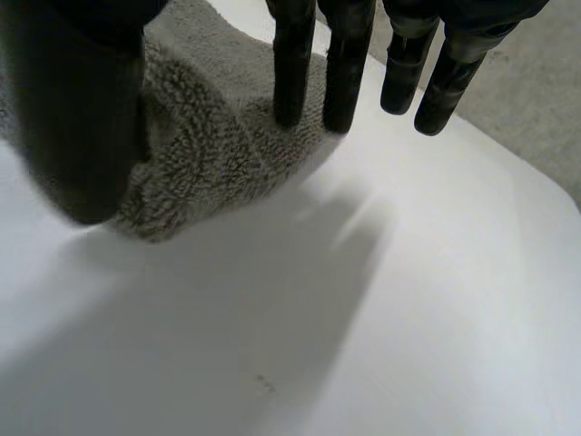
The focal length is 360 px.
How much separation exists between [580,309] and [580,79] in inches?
17.09

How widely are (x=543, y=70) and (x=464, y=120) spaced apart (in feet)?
0.43

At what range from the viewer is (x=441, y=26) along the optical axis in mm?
598

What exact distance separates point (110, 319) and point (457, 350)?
174 millimetres

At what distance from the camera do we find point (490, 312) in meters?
0.23

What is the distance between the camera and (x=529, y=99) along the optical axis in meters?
0.58

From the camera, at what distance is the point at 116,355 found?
0.405 ft

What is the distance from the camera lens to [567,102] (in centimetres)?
56.2

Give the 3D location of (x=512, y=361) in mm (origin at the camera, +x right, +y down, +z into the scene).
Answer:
(132, 86, 208)

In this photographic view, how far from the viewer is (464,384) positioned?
7.15 inches

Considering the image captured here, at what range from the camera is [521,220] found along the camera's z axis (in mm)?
373

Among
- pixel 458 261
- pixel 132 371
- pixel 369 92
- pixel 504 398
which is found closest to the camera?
pixel 132 371

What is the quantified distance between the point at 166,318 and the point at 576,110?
68.9 centimetres

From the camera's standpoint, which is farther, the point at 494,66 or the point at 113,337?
the point at 494,66

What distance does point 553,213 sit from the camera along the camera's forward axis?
1.483 ft

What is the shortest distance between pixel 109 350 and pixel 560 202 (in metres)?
0.61

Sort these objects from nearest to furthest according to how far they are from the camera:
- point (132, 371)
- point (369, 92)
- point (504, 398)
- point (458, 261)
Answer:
point (132, 371) → point (504, 398) → point (458, 261) → point (369, 92)

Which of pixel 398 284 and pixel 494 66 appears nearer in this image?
pixel 398 284

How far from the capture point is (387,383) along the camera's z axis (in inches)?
6.38

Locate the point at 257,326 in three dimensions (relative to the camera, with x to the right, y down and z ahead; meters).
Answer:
(-0.013, 0.048, 0.153)

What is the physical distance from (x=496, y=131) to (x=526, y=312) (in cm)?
47.8

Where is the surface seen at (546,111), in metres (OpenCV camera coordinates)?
(0.424, -0.170, 0.578)

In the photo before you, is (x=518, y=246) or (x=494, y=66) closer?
(x=518, y=246)
